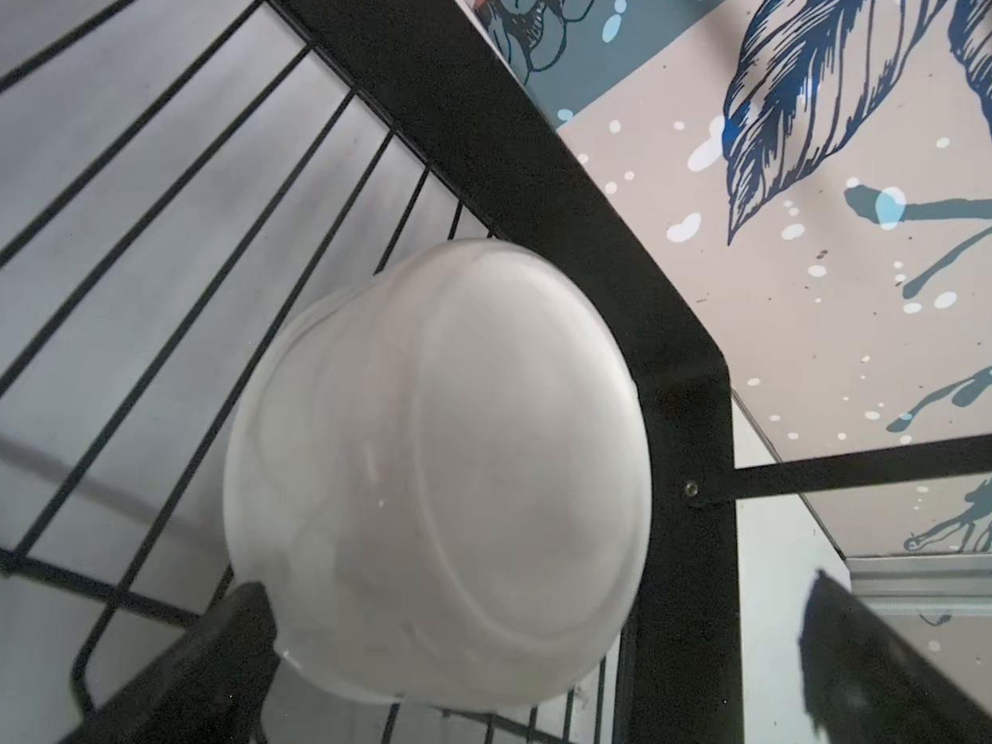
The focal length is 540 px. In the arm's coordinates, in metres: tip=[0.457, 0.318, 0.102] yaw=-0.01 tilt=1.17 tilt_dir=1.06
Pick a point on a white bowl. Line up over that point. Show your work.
White bowl: pixel (438, 497)
Spot straight below the gripper: (473, 605)
Gap right in the image ≈ -0.011 m
Gap up in the image ≈ 0.017 m
Image right, in the arm's axes = (cos(yaw), sin(yaw)) = (cos(-0.01), sin(-0.01)) = (1.000, -0.010)
Image up, in the arm's axes = (-sin(yaw), cos(yaw)) = (0.010, 1.000)
Move = gap right × image right + gap up × image up = -0.011 × (1.000, -0.010) + 0.017 × (0.010, 1.000) = (-0.011, 0.017) m
Goal = tip + move = (0.457, 0.318) + (-0.011, 0.017) = (0.446, 0.335) m
Distance to move = √((-0.011)² + 0.017²) = 0.02025 m
Lined up already (within 0.02 m)? 0.02025 ≥ 0.02, so no
